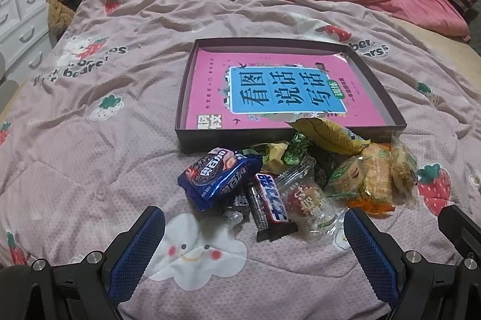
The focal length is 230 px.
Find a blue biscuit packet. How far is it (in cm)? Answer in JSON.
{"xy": [223, 169], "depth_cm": 20.2}
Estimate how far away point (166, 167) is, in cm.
23.2
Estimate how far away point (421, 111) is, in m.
0.32
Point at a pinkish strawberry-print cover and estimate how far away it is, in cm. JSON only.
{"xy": [89, 153], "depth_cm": 23.3}
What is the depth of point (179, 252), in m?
0.18
